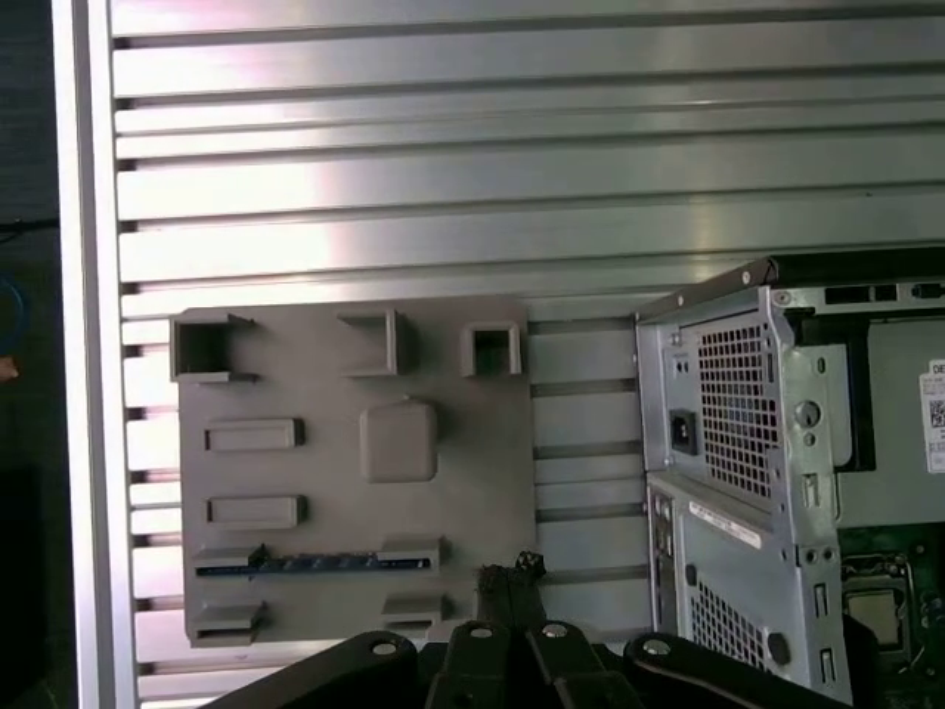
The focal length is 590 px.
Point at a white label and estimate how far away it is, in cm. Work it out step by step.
Position in the image: (930, 383)
Edge pixels: (932, 361), (932, 471)
Span in pixels = 471 - 361 = 110 px
True span ~ 4.2 cm
Distance from the camera = focal length * true span / span in pixels = 590 * 4.2 / 110 = 22.5 cm
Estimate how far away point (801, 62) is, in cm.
38.1
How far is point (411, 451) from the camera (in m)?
0.224
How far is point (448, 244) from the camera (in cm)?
37.3
